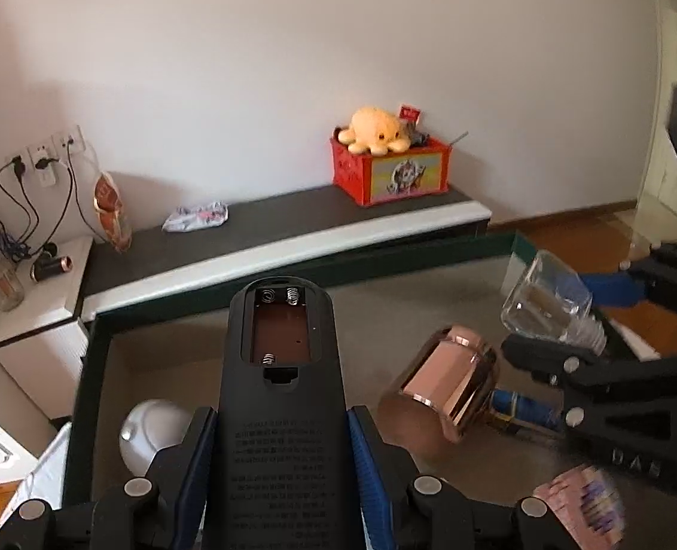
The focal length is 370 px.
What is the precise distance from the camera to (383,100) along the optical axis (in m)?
1.131

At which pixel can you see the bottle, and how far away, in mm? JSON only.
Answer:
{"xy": [548, 305], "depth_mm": 160}

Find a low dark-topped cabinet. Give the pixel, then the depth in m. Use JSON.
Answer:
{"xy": [287, 227], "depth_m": 0.978}

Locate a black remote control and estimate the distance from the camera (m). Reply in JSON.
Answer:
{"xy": [281, 502], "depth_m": 0.077}

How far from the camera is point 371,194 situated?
1.060m

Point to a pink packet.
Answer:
[581, 508]

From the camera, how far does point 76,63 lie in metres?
0.678

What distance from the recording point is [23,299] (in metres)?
0.704

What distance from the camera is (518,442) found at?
0.167 metres

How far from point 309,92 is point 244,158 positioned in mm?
285

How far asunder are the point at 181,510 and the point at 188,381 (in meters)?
0.152

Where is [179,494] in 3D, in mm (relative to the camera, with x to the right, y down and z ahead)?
(-33, 47, 63)

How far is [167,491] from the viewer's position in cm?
6.4

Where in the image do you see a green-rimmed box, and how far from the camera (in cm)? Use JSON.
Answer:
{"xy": [90, 382], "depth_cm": 14.2}

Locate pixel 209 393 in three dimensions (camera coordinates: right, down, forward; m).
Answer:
(-0.074, 0.067, 0.194)

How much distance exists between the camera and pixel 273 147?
107.3cm

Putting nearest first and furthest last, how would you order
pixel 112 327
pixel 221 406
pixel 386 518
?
1. pixel 386 518
2. pixel 221 406
3. pixel 112 327

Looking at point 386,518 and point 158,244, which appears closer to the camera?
point 386,518

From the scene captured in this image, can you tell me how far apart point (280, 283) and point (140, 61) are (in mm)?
981

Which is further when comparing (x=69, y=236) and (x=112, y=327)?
(x=69, y=236)

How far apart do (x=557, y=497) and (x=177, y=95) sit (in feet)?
3.582

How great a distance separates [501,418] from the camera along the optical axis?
0.168m
